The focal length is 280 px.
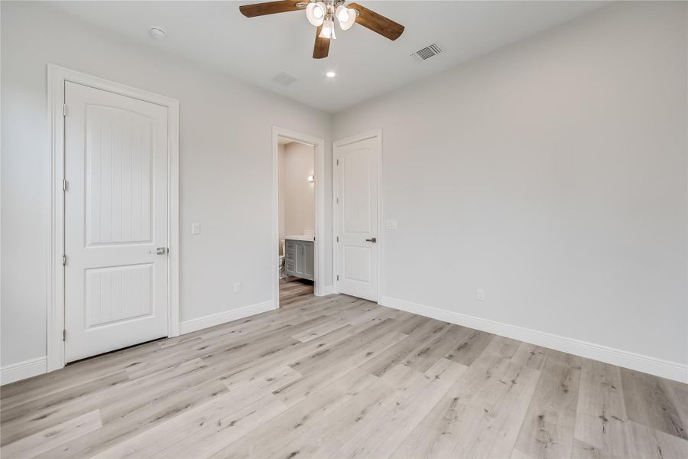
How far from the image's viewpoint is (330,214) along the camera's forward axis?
4555 millimetres

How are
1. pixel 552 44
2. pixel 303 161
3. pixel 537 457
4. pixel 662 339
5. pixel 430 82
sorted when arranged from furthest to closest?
pixel 303 161 → pixel 430 82 → pixel 552 44 → pixel 662 339 → pixel 537 457

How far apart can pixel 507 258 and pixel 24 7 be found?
4.67m

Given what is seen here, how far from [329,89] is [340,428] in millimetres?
3677

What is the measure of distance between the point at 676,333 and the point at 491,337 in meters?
1.28

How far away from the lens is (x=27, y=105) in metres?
2.18

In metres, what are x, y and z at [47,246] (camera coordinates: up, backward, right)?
(-0.14, -2.26, -2.38)

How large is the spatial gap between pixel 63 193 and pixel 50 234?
0.34 metres

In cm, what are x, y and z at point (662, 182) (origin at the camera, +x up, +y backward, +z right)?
(36, -215, 244)

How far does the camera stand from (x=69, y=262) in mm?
2365

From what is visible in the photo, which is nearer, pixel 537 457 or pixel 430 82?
pixel 537 457

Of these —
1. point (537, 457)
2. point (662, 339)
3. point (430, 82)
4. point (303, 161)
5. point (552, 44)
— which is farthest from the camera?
point (303, 161)

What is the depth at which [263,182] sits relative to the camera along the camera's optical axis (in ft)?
12.1

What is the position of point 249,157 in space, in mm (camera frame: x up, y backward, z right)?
(908, -3533, -1187)

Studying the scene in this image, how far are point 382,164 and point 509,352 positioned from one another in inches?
103

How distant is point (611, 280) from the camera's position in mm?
2348

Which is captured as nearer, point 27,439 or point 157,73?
point 27,439

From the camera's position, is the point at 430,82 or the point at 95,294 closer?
the point at 95,294

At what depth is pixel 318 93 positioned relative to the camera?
385cm

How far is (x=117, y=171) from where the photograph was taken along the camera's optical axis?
2.58m

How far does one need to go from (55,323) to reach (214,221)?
154cm

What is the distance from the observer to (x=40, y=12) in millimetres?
2232

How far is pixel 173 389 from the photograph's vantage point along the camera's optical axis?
2025 millimetres
